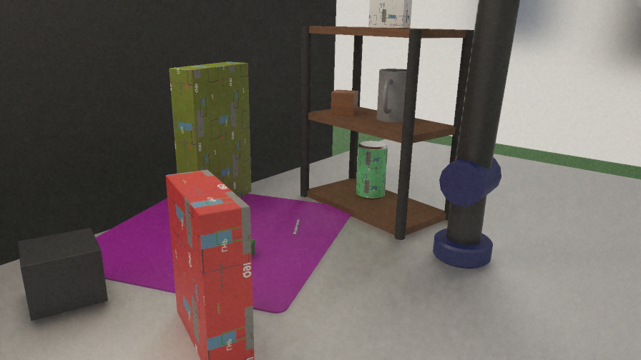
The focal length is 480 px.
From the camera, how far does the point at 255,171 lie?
5.394 ft

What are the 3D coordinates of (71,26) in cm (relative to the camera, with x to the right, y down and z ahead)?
(-55.9, -34.4, 108.0)

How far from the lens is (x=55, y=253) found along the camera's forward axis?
25.88 inches

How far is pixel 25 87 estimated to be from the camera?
1.032 meters

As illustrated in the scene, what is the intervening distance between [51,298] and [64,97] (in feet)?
1.993

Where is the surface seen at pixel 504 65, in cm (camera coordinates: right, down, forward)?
(27.9, -17.4, 73.0)

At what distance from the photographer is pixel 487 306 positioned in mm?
709

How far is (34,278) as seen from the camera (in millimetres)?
635

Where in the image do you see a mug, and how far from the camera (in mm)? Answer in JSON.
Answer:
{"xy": [391, 95], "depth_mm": 977}

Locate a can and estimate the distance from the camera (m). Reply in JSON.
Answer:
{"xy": [371, 169], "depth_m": 1.061}

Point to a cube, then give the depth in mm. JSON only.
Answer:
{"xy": [344, 103], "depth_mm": 1038}

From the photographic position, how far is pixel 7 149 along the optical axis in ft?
3.379

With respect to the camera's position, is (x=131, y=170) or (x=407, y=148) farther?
(x=131, y=170)

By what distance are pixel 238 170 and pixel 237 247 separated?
1.908ft

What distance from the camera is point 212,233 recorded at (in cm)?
50.5

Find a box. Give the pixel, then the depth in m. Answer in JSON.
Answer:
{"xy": [62, 273], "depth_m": 0.652}

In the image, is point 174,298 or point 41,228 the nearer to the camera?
point 174,298

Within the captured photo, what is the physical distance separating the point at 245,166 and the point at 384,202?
33.0 centimetres

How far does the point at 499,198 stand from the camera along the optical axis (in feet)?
3.771

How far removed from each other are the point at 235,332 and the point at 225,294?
5.3cm

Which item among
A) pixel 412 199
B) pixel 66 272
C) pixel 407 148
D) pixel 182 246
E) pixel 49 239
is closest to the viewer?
pixel 182 246
